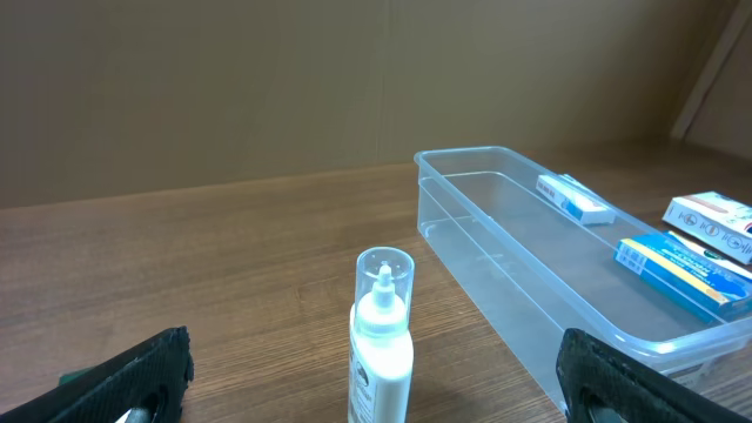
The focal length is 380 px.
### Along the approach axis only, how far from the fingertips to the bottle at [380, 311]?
The bottle at [380, 311]: 7.6 centimetres.

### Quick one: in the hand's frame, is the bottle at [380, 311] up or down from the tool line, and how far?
It's 5.4 centimetres down.

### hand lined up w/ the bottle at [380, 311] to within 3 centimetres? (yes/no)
no

